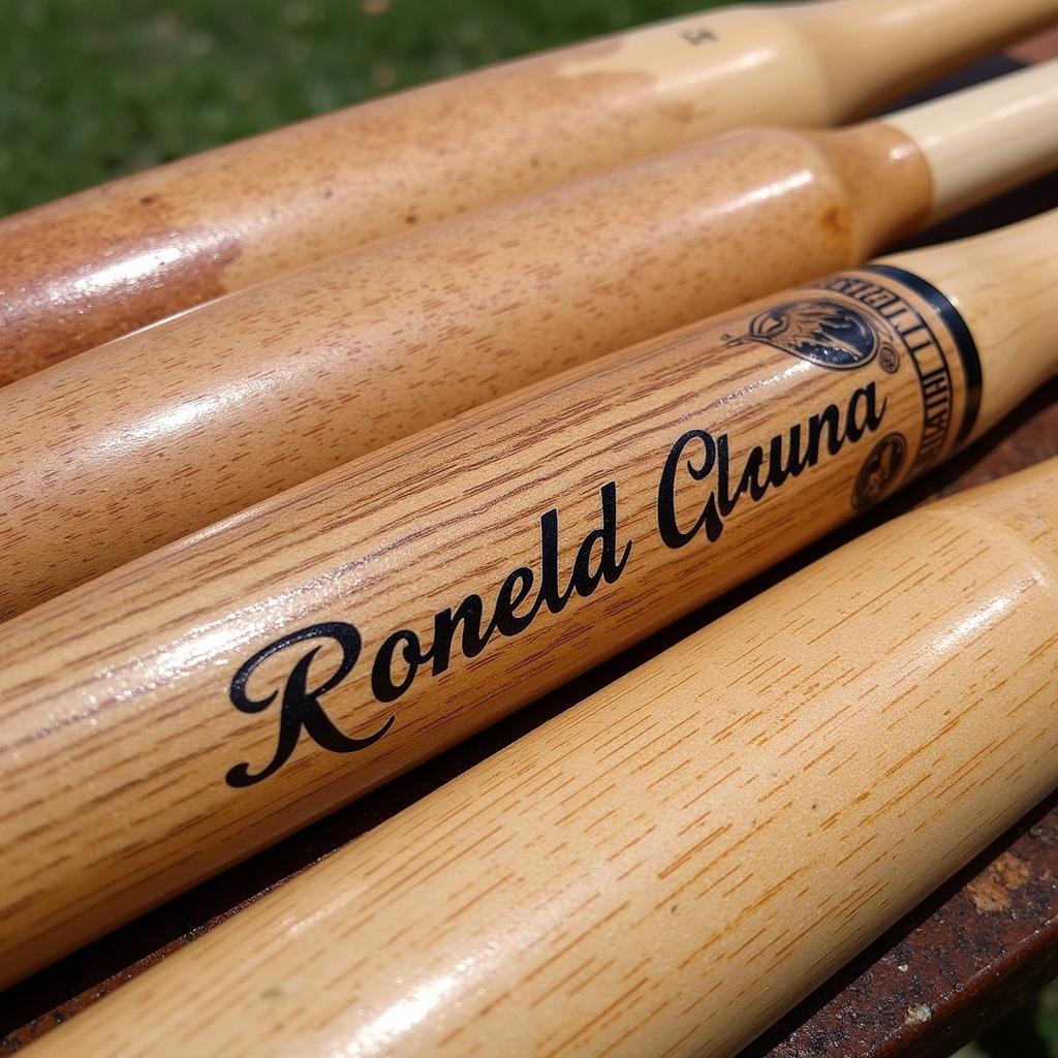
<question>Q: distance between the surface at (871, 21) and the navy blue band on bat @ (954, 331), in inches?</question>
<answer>6.0 inches</answer>
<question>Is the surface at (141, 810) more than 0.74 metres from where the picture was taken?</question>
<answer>no</answer>
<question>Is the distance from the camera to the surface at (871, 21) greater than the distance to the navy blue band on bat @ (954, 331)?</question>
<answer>yes</answer>
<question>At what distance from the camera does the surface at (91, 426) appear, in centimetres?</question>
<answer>37.0 centimetres</answer>
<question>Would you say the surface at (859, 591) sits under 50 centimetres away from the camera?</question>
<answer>yes</answer>
